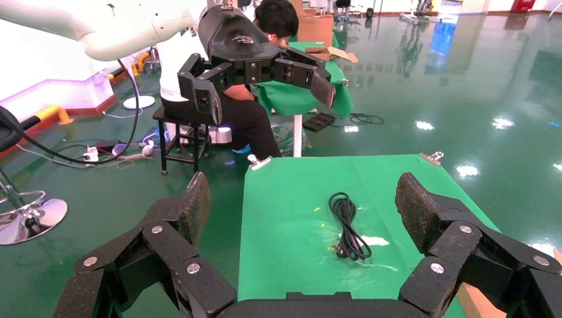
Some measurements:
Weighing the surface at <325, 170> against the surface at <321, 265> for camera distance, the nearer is the surface at <321, 265>.
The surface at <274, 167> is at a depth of one hundred five centimetres.
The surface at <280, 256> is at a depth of seventy-two centimetres.
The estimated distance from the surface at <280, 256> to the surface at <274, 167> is thirty-nine centimetres.
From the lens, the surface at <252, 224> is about eighty-one centimetres away.
